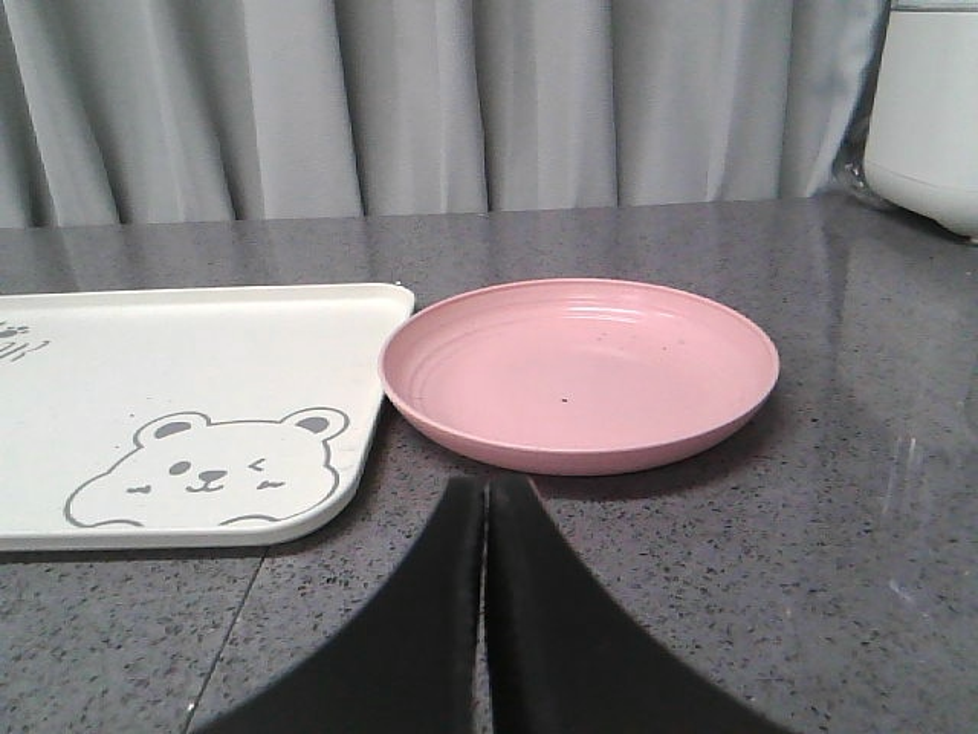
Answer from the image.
Would you say the pink plate is left or right of the gripper? Tell me briefly.
Answer: Confirmed: right.
Tell me the distance from the camera to the pink plate. Roughly is fine. Answer in a sentence.
Answer: Its depth is about 410 mm.
